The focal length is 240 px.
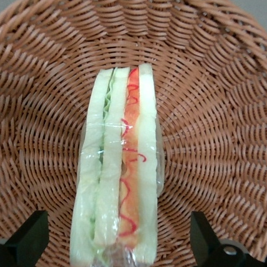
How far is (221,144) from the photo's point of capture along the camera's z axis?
233 millimetres

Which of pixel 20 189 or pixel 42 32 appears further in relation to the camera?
pixel 20 189

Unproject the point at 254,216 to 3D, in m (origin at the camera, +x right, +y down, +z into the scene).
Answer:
(0.109, 0.075, 0.213)

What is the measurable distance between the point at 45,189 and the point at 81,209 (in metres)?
0.12

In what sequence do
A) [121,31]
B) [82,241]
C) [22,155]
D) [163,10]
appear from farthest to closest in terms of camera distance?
[22,155], [121,31], [163,10], [82,241]

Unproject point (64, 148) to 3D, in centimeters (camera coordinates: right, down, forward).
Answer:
(-6.8, 1.5, 24.0)

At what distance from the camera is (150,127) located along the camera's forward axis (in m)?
0.17

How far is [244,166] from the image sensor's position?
0.750 feet

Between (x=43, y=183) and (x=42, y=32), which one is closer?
(x=42, y=32)

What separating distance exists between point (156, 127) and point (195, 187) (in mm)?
107

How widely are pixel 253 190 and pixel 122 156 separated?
140mm

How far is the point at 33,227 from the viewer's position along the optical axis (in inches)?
5.06

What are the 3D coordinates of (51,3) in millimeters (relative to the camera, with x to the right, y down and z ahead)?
(-58, -93, 175)

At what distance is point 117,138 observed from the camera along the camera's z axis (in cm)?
16.2

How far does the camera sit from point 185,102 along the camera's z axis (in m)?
0.22

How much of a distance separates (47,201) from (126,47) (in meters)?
0.17

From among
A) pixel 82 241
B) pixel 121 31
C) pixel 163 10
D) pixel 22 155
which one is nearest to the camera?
pixel 82 241

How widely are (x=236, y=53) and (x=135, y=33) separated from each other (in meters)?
0.09

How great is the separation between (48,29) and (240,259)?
0.20 meters

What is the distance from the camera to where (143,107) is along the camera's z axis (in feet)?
0.57

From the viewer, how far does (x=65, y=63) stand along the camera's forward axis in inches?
8.88

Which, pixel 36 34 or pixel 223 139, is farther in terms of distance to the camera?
pixel 223 139

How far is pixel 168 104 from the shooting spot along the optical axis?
22.4 cm
